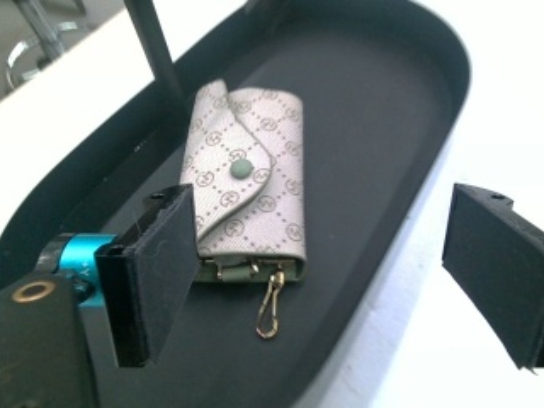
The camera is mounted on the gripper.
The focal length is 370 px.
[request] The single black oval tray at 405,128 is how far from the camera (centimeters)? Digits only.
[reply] 22.2
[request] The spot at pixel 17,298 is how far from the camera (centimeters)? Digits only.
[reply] 6.4
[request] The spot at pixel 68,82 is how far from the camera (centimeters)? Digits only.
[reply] 27.5
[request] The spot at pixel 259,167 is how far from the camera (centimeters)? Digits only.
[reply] 17.1
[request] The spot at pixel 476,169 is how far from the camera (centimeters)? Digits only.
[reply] 20.6
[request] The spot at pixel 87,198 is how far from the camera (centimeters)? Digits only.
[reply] 19.8
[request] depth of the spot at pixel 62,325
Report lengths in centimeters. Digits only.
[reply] 5.8
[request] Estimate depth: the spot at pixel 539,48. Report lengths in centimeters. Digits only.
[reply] 25.6
